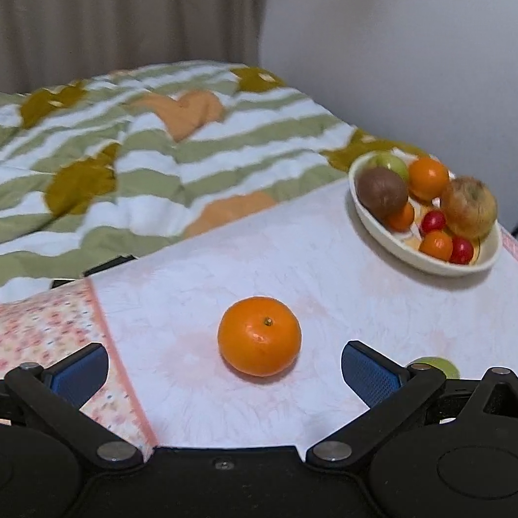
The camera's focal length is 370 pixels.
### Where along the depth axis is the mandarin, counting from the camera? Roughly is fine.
The camera is 24 cm from the mandarin.

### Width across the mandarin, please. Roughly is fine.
Roughly 6 cm.

